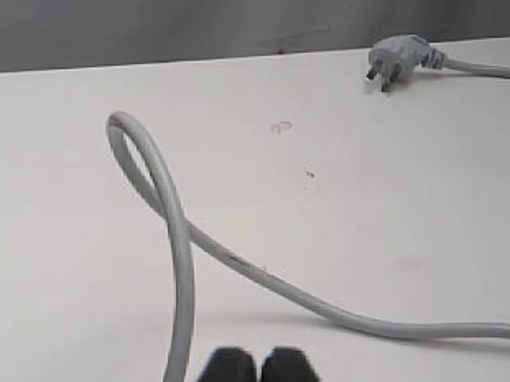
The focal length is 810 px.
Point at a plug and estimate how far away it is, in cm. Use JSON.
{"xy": [397, 56], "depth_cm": 60.4}
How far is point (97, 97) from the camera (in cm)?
63.1
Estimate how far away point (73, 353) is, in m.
0.40
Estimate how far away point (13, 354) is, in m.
0.40
